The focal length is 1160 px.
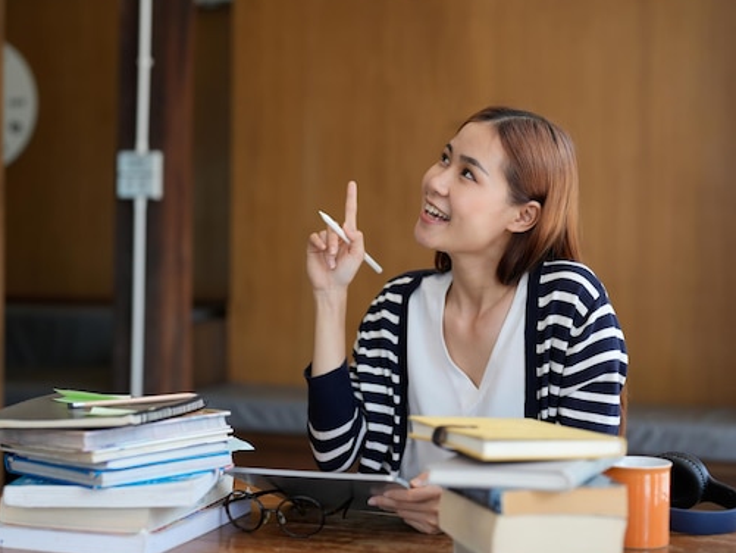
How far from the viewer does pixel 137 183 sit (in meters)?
3.98

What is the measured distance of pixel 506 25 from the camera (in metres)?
4.28

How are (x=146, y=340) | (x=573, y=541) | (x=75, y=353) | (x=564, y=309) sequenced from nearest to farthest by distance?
(x=573, y=541), (x=564, y=309), (x=146, y=340), (x=75, y=353)

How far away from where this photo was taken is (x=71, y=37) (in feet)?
18.3

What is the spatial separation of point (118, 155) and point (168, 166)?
19cm

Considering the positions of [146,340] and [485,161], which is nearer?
[485,161]

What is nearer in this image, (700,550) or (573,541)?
(573,541)

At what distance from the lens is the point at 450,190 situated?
7.19 ft

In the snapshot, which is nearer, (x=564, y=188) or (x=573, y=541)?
(x=573, y=541)

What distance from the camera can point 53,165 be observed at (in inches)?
221

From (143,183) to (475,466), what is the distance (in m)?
2.86

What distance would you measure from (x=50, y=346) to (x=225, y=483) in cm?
354

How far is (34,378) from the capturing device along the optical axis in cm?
459

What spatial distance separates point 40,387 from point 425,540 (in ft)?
9.84

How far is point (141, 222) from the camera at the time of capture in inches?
158

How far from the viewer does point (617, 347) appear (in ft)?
6.67

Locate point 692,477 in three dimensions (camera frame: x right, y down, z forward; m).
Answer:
(0.49, 0.30, 1.75)

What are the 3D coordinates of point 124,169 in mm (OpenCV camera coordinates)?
(-840, -367, 4002)

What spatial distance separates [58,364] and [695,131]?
282 centimetres

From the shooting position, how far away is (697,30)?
13.4 feet

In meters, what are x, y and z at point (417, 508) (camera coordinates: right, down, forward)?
(0.07, 0.32, 1.63)

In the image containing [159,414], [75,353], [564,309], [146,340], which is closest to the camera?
[159,414]

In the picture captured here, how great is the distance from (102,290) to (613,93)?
267cm
